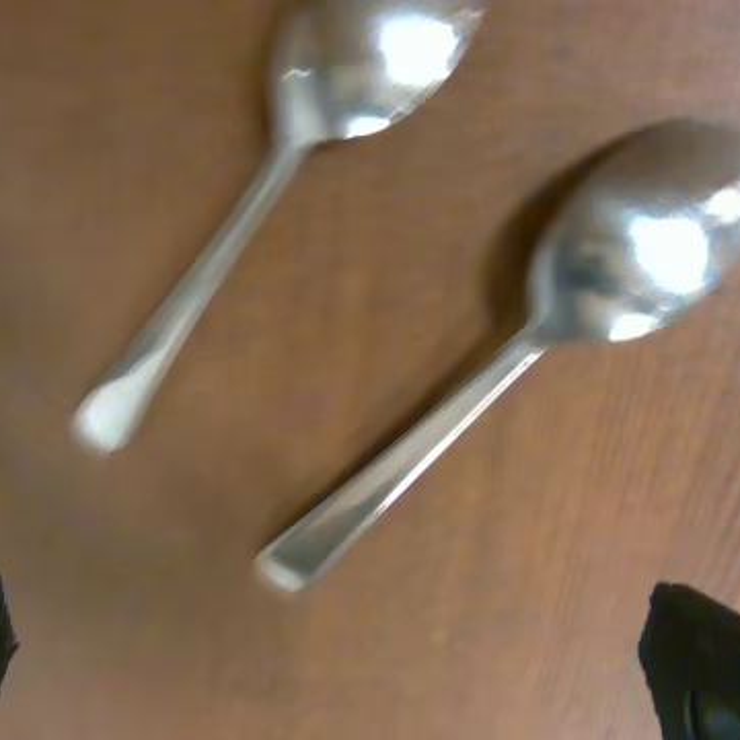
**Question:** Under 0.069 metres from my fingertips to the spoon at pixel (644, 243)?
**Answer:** nope

